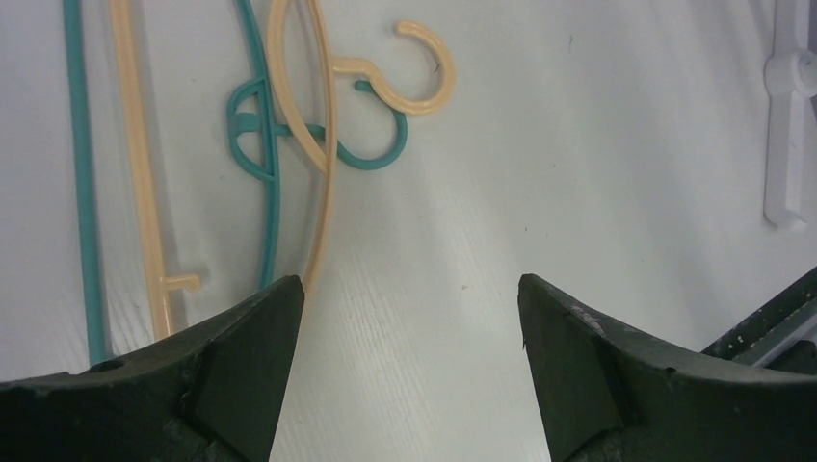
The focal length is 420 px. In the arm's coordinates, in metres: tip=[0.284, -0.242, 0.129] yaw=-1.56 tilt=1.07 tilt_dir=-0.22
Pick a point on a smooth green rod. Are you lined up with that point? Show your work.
Smooth green rod: at (94, 305)
Where the gripper would land if lowered vertically: (338, 287)
Offset right in the picture: about -0.125 m
Offset up in the picture: about -0.009 m
Picture right, in the arm's axes = (cos(yaw), sin(yaw)) = (cos(-1.56), sin(-1.56)) = (0.011, -1.000)
Picture up, in the arm's axes = (-sin(yaw), cos(yaw)) = (1.000, 0.011)
Move = offset right * picture right + offset up * picture up = -0.125 * (0.011, -1.000) + (-0.009) * (1.000, 0.011) = (-0.010, 0.125) m
New position = tip + move = (0.284, -0.242) + (-0.010, 0.125) = (0.274, -0.117) m
Length of the move = sqrt((-0.010)^2 + 0.125^2) = 0.125 m
Lined up (within 0.02 m)? 0.125 >= 0.02, so no
